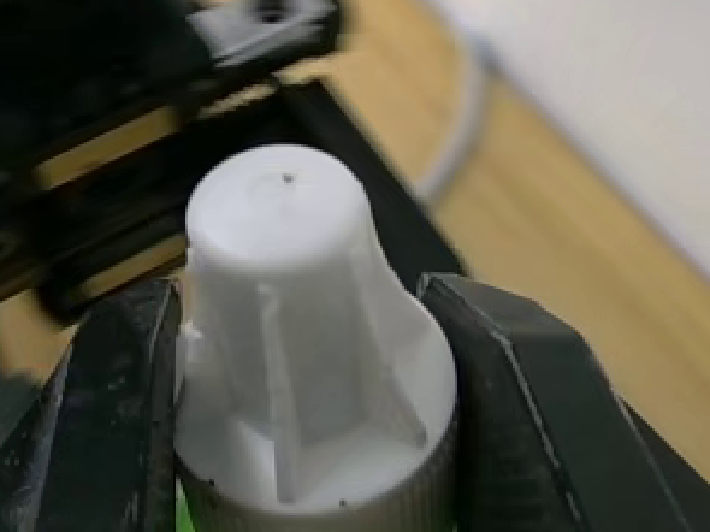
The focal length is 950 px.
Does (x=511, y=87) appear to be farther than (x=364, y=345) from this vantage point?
Yes

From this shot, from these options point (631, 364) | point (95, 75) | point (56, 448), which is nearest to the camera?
point (56, 448)

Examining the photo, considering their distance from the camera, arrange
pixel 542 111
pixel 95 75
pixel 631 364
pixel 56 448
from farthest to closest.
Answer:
pixel 542 111, pixel 631 364, pixel 95 75, pixel 56 448

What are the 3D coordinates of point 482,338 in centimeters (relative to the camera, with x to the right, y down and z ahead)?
(1.0, 0.6, 8.2)

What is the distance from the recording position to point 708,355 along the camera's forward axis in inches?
12.49

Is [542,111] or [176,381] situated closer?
[176,381]

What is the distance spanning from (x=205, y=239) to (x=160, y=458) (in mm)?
17

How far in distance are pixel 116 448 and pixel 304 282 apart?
1.9 cm

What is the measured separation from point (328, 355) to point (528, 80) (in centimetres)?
32.0

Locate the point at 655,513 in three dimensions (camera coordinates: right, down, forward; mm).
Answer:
(20, 16, 67)

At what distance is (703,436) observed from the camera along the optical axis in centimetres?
30.0

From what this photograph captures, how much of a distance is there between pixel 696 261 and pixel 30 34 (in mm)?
268

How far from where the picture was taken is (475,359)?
8.4cm

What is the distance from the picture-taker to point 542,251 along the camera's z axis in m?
0.34

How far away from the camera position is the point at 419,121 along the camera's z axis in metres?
0.38

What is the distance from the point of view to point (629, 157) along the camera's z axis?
0.35m

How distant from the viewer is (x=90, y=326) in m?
0.08

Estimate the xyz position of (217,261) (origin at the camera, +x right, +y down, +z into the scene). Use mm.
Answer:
(-11, 0, 73)

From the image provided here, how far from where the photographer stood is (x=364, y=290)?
2.98 inches

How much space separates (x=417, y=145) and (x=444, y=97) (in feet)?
0.10

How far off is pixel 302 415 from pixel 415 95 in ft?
1.07

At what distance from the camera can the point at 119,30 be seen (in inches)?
4.93

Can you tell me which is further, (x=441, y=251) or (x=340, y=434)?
(x=441, y=251)
